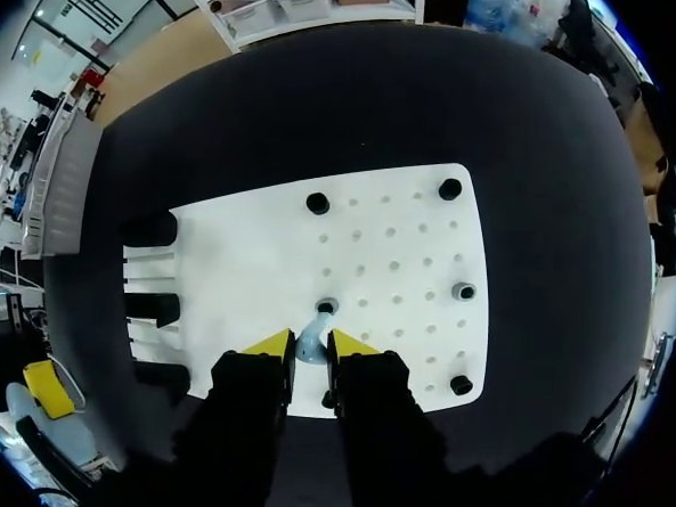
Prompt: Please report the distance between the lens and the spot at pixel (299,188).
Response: About 148 millimeters

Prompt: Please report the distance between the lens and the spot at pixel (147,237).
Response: About 134 millimeters

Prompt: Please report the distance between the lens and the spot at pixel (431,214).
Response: About 137 millimeters

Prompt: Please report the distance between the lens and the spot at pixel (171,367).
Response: About 139 millimeters

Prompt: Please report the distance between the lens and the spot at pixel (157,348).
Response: About 155 millimeters

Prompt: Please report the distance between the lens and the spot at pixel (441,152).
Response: About 146 millimeters

